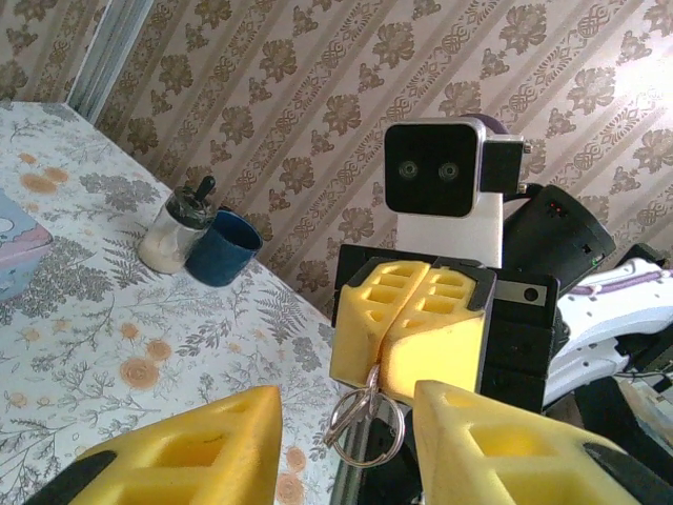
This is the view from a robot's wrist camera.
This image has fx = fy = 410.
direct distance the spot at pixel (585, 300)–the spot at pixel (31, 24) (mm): 804
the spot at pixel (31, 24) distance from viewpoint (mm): 596
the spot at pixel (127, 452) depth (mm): 64
